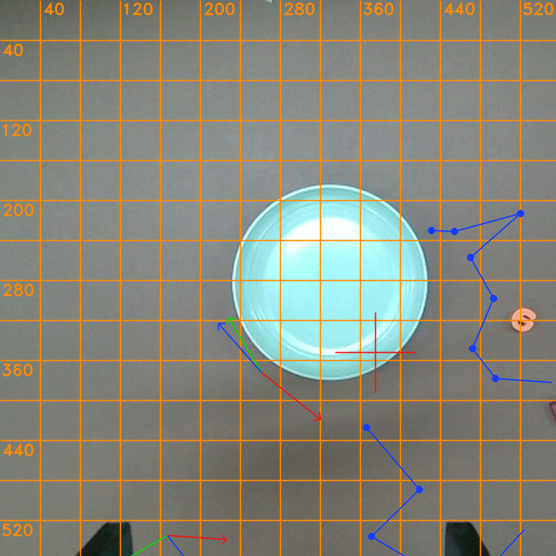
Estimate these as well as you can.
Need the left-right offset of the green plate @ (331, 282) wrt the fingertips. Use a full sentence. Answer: Measured sideways from the fingers, the position of the green plate @ (331, 282) is 0.017 metres to the right.
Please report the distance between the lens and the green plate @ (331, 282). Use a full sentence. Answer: From where the picture was taken, the green plate @ (331, 282) is about 0.556 metres away.
